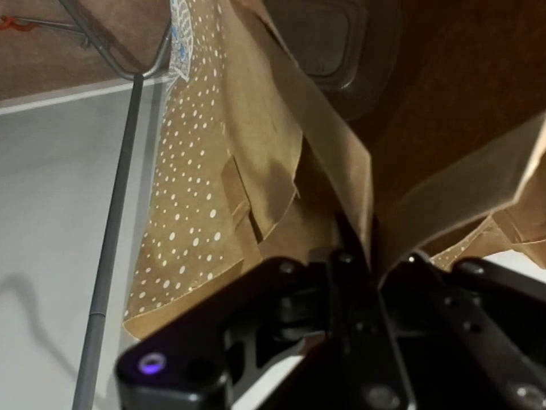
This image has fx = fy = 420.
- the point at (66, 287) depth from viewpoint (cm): 100
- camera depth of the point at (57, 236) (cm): 113
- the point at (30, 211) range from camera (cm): 121
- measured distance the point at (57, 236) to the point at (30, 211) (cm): 16
